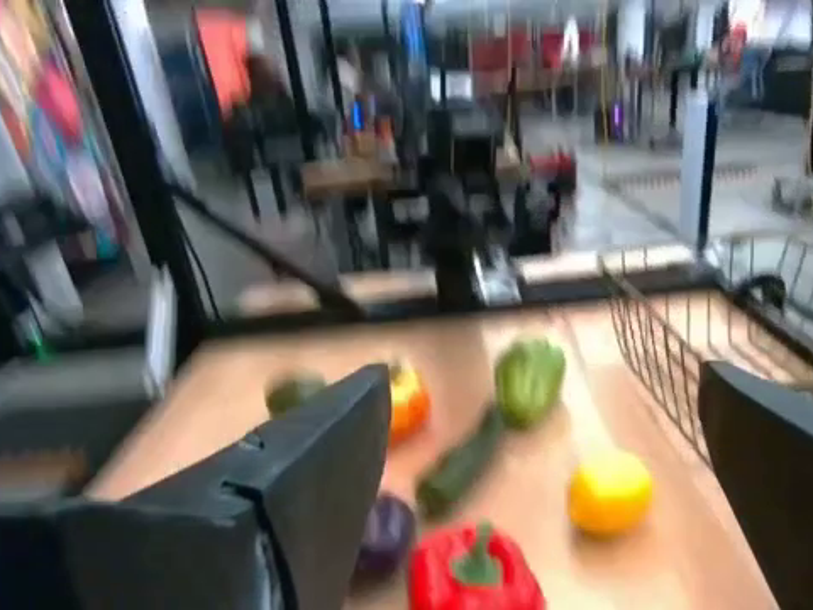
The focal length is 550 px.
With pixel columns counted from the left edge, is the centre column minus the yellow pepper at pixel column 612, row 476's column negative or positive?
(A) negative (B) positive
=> A
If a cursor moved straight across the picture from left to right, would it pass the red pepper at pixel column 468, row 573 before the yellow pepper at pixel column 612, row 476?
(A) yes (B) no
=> A
